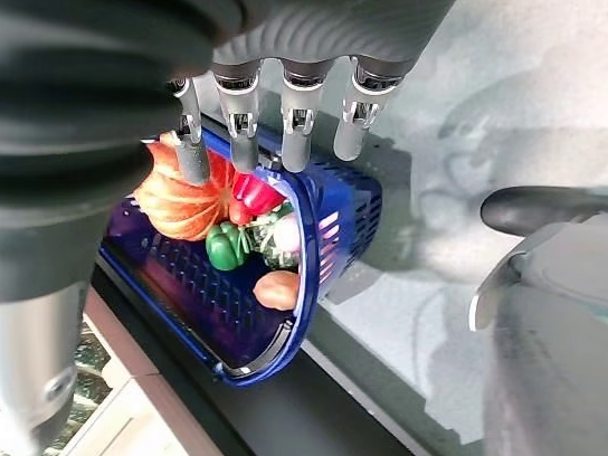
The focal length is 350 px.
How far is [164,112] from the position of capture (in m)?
0.062

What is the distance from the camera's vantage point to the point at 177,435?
0.401 metres

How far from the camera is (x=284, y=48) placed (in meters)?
0.089

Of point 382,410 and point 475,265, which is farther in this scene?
point 382,410

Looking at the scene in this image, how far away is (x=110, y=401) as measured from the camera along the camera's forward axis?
0.438 meters

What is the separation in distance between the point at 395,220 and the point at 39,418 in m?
0.670

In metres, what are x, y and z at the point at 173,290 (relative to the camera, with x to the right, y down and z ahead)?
(-0.218, 0.103, 0.569)

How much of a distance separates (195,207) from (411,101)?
398 mm

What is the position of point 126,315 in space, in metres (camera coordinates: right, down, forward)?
(-0.276, 0.136, 0.523)

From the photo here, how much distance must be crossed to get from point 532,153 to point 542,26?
166mm

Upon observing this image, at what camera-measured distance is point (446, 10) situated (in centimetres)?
9.5

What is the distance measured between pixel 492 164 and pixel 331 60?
0.538 m

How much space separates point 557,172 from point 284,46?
0.596m

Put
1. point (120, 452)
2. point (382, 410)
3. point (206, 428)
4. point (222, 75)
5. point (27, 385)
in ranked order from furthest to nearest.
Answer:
point (382, 410) > point (120, 452) > point (206, 428) > point (222, 75) > point (27, 385)

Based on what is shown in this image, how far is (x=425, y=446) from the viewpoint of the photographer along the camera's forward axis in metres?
0.761

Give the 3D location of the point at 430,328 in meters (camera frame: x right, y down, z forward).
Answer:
(0.241, 0.193, 0.711)

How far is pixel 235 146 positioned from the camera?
0.172m

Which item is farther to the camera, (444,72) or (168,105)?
(444,72)

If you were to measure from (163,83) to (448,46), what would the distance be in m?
0.627

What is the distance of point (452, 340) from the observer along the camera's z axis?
69.6cm

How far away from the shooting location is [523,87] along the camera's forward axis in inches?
21.89

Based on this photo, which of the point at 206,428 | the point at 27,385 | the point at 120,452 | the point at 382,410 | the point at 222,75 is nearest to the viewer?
the point at 27,385

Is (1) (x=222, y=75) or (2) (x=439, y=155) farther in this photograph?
(2) (x=439, y=155)
